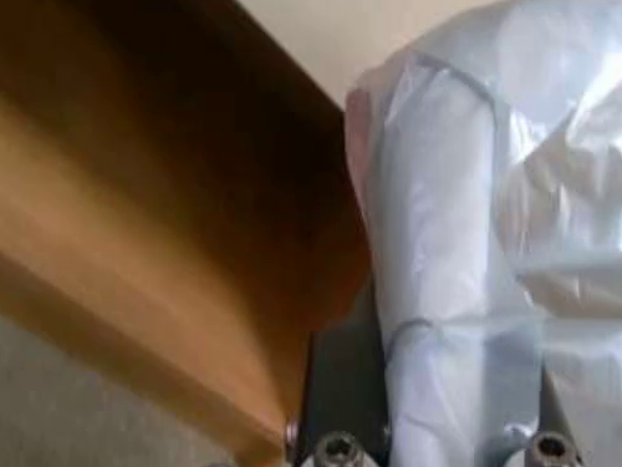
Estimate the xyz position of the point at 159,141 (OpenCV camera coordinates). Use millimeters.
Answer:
(-125, -56, 523)

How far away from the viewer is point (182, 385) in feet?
1.507

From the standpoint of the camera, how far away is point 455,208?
0.115 m

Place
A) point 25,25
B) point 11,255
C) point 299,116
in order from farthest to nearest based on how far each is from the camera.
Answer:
point 299,116, point 25,25, point 11,255

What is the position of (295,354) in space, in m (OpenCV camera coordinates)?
(-0.013, 0.079, 0.527)

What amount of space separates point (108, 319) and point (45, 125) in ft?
0.381

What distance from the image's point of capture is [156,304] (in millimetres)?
456

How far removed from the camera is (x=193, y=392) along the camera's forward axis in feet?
1.524

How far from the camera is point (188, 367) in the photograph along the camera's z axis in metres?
0.453

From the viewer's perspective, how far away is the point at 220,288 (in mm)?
503

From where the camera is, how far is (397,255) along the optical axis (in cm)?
11.6

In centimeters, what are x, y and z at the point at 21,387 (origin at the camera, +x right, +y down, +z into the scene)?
(-20.0, 8.1, 43.1)

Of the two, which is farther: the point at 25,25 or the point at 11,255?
the point at 25,25

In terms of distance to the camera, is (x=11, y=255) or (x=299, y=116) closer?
(x=11, y=255)

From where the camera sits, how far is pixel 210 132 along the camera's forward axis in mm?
569

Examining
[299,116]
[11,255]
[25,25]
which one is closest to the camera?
[11,255]

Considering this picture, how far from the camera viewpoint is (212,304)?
491mm

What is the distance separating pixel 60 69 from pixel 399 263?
0.431 meters

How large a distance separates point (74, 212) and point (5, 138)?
55mm

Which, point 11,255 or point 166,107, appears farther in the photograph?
point 166,107

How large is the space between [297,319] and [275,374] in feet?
0.182

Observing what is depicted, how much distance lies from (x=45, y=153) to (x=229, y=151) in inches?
6.89

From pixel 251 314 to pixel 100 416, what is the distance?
13.2 centimetres
